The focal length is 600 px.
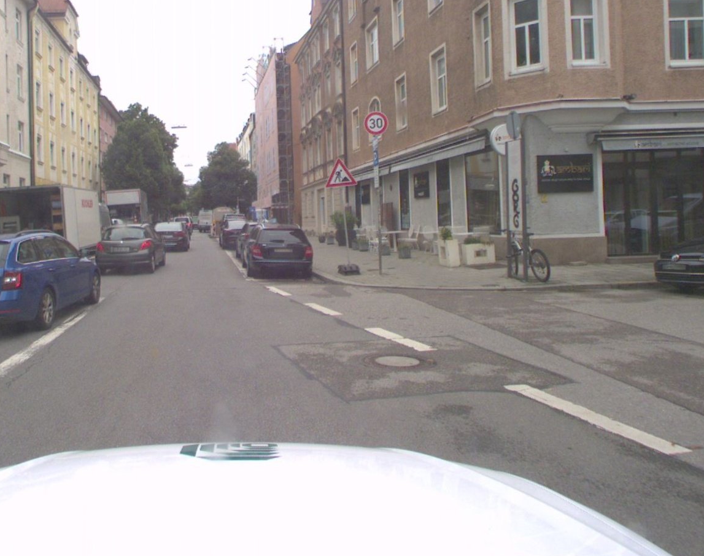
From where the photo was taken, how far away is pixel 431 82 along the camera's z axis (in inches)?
829

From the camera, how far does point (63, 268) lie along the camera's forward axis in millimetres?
8779

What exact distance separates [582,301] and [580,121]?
6353mm

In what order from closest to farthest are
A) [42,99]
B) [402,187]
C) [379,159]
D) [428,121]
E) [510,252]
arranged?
[510,252] < [428,121] < [402,187] < [379,159] < [42,99]

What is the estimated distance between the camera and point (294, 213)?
2004 inches

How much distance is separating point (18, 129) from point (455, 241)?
2834 cm

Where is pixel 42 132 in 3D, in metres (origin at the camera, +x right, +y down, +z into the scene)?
(-21.95, -10.10, 37.96)

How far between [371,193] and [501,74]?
532 inches

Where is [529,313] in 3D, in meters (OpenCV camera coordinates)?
(2.47, 0.47, 9.64)

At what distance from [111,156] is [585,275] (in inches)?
2081

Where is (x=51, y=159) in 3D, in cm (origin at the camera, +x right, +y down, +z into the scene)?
(-2294, -877, 4122)

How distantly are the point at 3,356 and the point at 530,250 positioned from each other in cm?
1054

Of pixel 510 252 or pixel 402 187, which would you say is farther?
pixel 402 187

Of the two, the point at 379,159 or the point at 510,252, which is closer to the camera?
the point at 510,252

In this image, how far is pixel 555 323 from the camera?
28.9 feet

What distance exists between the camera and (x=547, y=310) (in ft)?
32.8

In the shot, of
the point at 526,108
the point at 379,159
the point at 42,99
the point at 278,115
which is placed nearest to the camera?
the point at 526,108

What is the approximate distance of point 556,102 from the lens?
15060mm

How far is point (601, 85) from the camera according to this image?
15.3 m

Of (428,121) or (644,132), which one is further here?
(428,121)

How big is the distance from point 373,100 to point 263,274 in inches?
561

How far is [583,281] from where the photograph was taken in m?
13.0

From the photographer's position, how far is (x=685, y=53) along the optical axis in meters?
16.8
